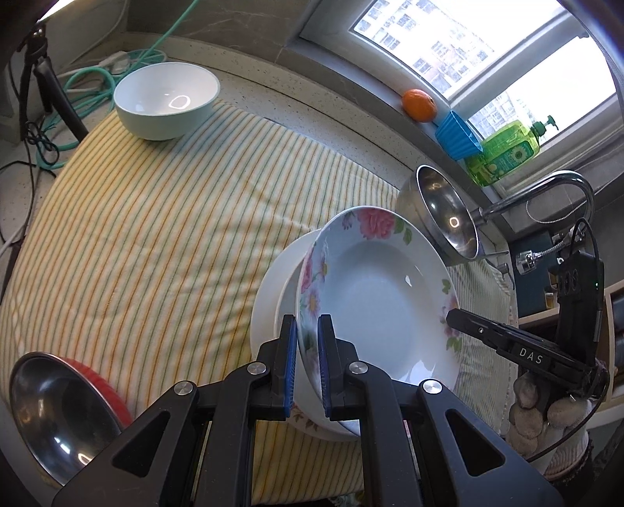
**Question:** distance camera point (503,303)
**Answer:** Maybe 43.3 centimeters.

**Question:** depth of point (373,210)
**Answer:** About 17.6 centimeters from the camera.

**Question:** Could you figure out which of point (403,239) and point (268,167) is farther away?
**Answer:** Point (268,167) is deeper.

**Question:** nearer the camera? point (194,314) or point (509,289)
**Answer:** Should be point (194,314).

